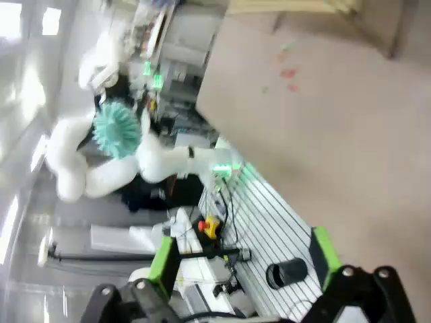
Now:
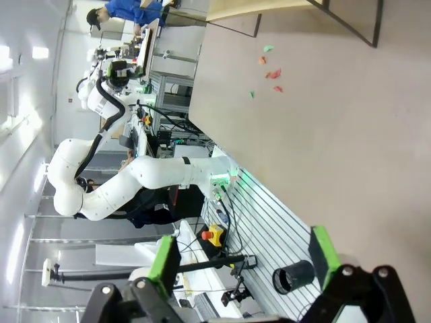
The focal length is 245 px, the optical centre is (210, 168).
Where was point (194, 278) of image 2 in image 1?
[187, 267]
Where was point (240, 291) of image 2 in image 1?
[232, 285]
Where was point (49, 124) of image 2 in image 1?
[53, 101]
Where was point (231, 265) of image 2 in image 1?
[225, 257]
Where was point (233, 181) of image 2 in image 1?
[234, 174]
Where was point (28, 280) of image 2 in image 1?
[19, 257]
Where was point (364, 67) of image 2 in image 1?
[378, 78]
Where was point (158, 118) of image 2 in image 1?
[163, 105]
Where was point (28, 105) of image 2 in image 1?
[34, 81]
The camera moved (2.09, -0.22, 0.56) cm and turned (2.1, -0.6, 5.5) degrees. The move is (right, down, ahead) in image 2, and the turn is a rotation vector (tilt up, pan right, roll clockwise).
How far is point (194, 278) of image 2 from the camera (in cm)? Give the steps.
In image 1: (187, 267)
Lens distortion: too large to triangulate
Depth by eye ~ 103.5 cm
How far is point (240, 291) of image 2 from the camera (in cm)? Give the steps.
In image 1: (232, 285)
Lens distortion: too large to triangulate
Depth by eye ~ 87.2 cm
